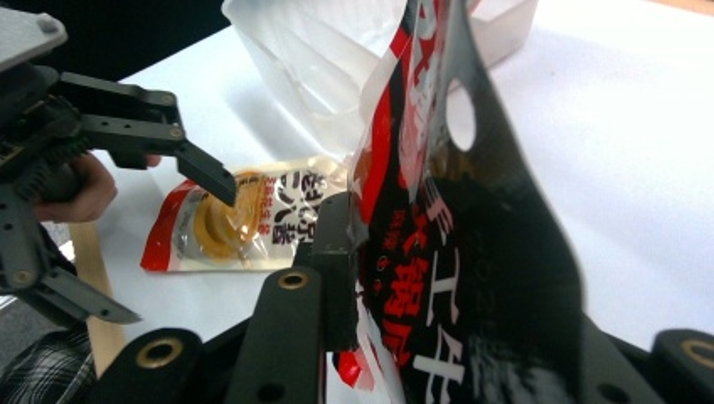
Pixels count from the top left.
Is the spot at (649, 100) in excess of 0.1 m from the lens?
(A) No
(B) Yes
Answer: B
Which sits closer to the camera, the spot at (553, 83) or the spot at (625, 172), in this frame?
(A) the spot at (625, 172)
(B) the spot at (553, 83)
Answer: A
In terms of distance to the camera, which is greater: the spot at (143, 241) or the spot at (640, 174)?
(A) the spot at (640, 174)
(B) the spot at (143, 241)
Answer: B
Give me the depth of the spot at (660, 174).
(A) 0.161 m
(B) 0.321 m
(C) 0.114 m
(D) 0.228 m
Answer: D
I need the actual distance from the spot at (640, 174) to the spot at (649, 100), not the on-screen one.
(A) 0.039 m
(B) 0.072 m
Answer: B
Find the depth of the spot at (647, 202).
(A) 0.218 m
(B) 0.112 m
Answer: A
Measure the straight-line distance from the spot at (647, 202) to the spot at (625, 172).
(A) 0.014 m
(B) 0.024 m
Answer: B
